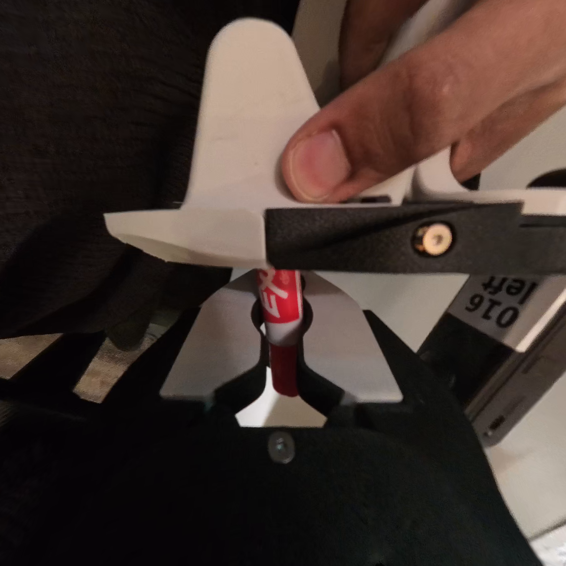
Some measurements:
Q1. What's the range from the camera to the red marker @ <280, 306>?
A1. 0.092m.

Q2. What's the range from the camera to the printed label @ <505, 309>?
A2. 0.097m.

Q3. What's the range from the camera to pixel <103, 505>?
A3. 0.042m.

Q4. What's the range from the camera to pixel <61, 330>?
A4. 0.233m.

